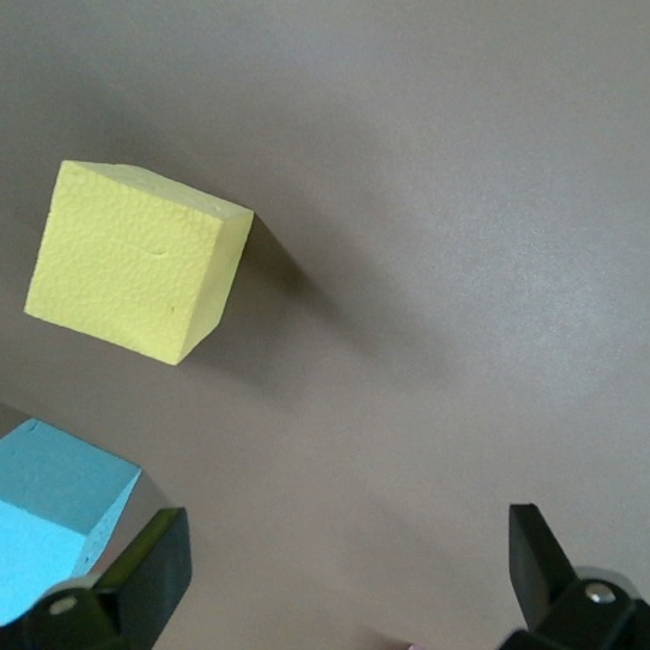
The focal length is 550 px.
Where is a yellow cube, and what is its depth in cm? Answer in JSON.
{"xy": [139, 252], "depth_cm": 20.0}
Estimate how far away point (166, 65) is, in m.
0.239
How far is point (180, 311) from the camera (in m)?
0.206
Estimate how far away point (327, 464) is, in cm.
28.5
